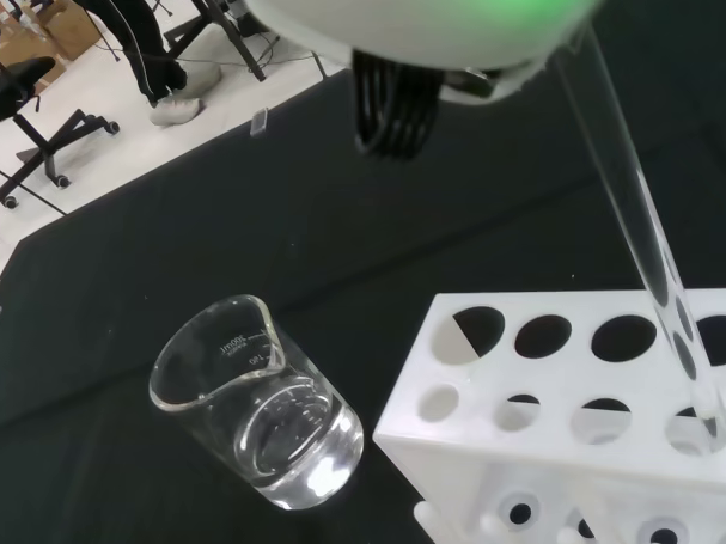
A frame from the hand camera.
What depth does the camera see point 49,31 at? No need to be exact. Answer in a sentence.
Point 49,31 appears at a camera distance of 521 cm.

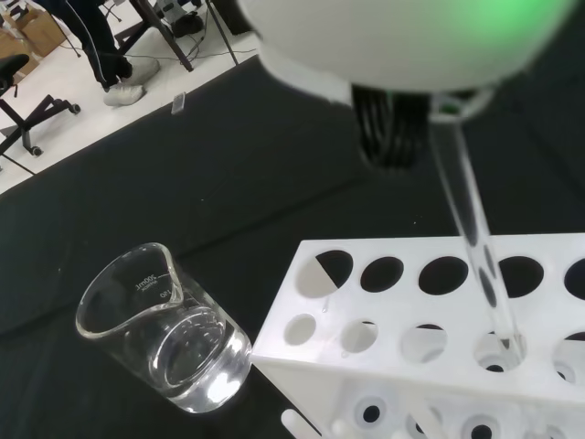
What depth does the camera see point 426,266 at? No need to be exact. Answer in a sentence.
Point 426,266 appears at a camera distance of 25 cm.

